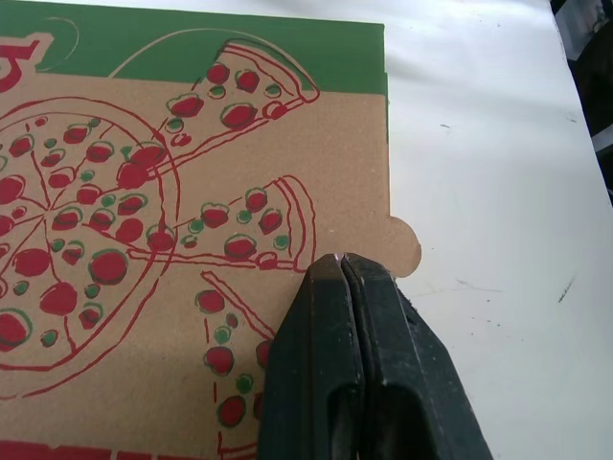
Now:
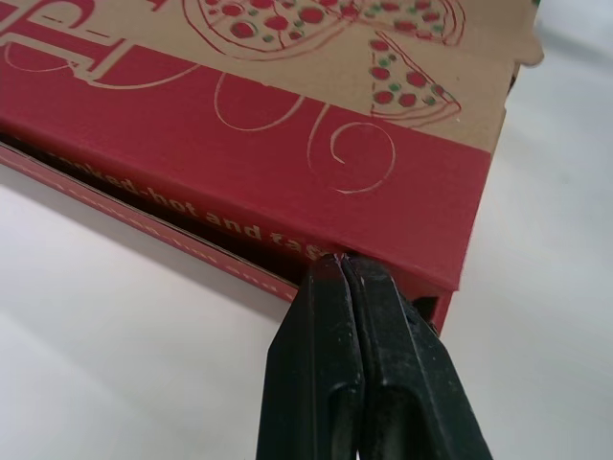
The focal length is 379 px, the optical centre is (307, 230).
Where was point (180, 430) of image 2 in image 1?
out of view
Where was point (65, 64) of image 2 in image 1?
out of view
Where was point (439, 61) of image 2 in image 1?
hidden
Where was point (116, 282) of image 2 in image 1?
out of view
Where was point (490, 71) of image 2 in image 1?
hidden
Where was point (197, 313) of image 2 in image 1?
out of view
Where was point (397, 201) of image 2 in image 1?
out of view
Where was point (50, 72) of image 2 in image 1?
out of view
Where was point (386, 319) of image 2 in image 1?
on the gripper
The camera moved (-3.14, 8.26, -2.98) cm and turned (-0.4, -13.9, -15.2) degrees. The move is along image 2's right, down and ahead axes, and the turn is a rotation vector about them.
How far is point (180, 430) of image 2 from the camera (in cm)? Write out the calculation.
Same point in image 1: out of view, so can't triangulate
Estimated depth ≈ 14.3 cm
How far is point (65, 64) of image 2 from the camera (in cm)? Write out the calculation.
Same point in image 1: out of view, so can't triangulate
Estimated depth ≈ 13.6 cm
